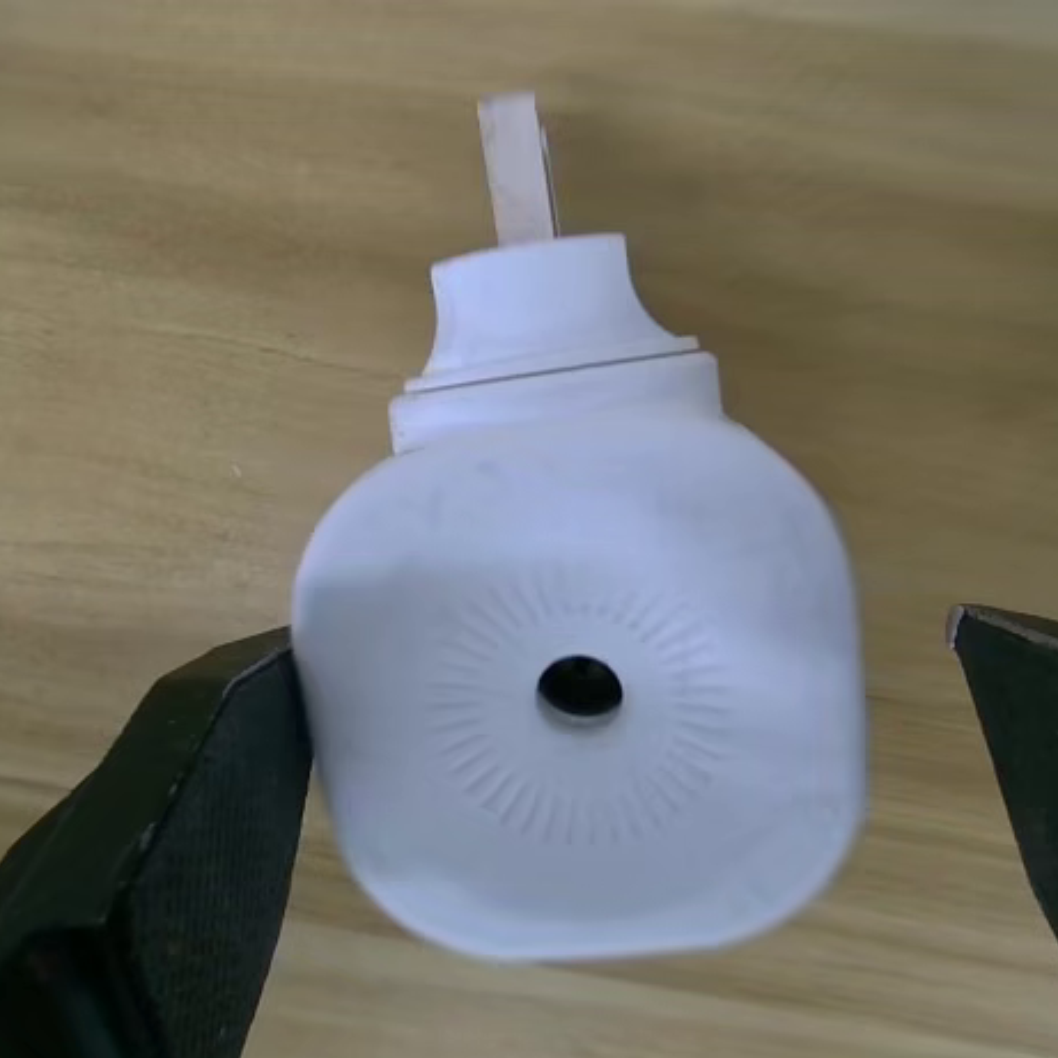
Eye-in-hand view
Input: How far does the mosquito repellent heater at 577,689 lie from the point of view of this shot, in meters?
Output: 0.090 meters
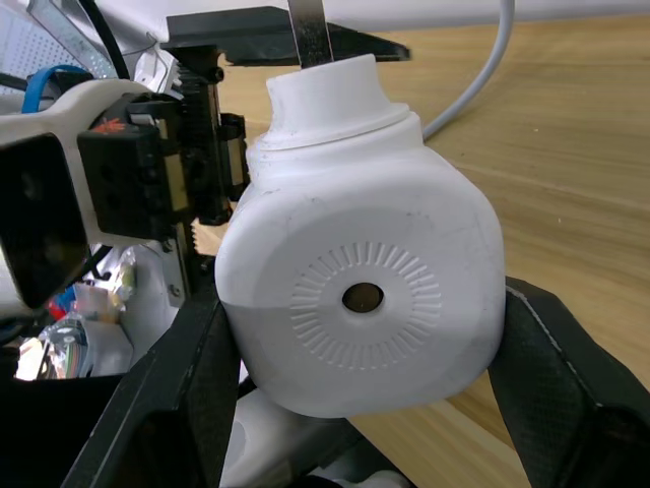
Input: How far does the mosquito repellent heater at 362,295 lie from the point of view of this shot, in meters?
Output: 0.080 meters
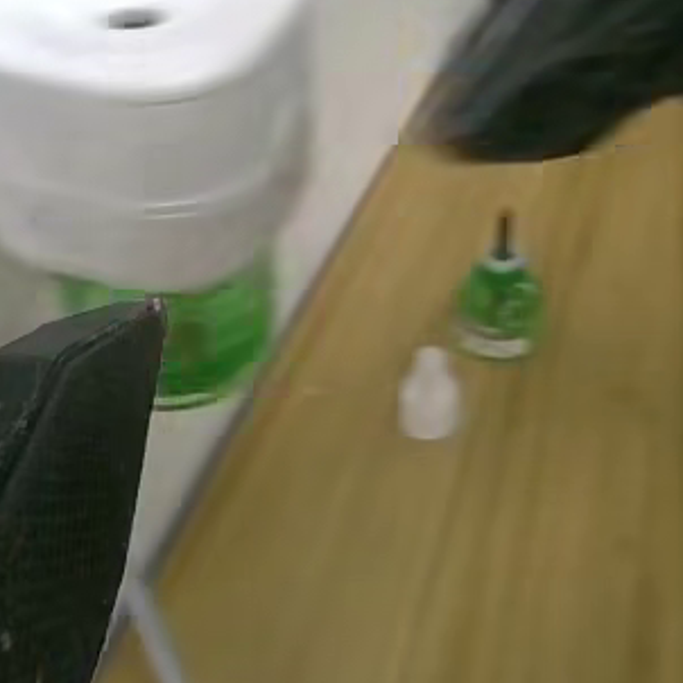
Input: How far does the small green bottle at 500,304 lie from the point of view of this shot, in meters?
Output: 0.456 meters
